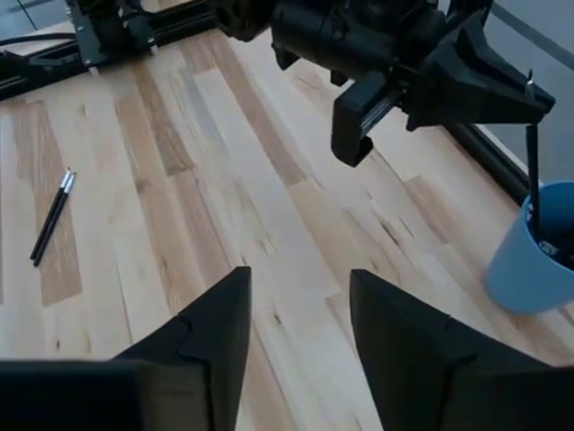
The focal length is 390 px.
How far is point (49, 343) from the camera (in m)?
0.409
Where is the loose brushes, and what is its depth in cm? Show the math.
Pixel: (52, 216)
Edges: (33, 263), (72, 171)
Span in pixels = √((72 - 33)² + (263 - 171)²) = 100 px
Physical span ≈ 13.5 cm
Distance = focal length · physical span / span in pixels = 390 · 13.5 / 100 = 52.6 cm
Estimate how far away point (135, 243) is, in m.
0.464
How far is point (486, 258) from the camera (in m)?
0.410
